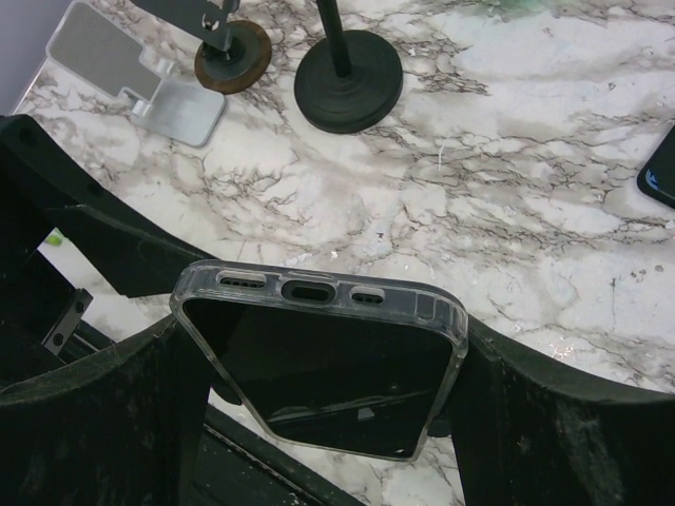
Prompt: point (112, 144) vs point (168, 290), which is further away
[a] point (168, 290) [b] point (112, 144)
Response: b

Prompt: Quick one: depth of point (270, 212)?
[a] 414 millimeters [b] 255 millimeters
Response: a

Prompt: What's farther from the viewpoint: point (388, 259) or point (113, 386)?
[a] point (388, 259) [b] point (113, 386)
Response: a

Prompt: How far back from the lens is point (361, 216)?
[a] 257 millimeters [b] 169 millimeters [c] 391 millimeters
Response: c

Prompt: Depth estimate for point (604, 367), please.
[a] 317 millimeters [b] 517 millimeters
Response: a

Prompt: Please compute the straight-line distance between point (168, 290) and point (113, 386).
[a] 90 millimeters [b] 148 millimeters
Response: b

